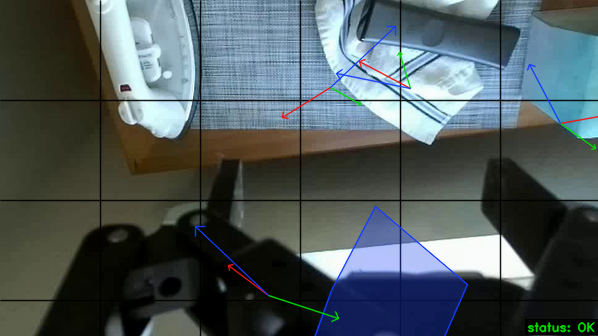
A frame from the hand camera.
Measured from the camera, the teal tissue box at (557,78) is 51.7cm away.
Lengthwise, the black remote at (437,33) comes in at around 19.7cm.
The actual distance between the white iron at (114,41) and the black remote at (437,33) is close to 35.1cm.
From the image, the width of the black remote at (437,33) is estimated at 4.7cm.
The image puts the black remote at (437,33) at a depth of 51.3cm.
